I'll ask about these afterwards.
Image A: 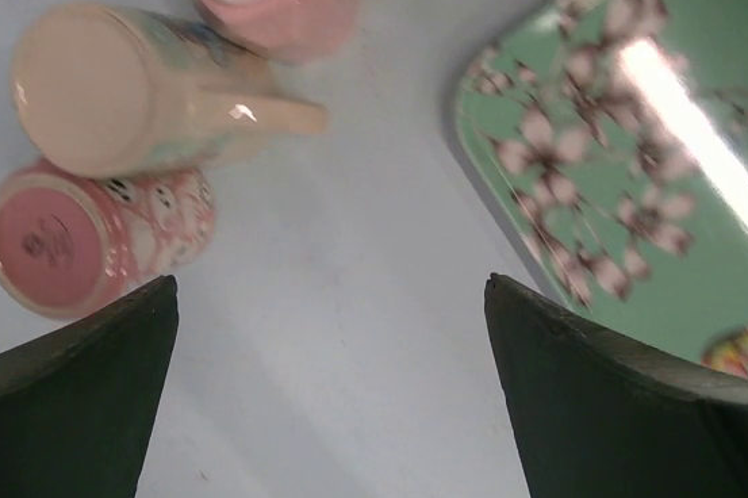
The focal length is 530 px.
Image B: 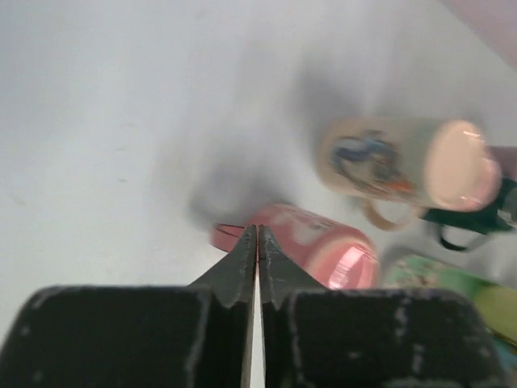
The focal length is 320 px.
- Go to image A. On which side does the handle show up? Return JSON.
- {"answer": "left"}
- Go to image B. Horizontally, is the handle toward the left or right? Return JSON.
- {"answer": "right"}
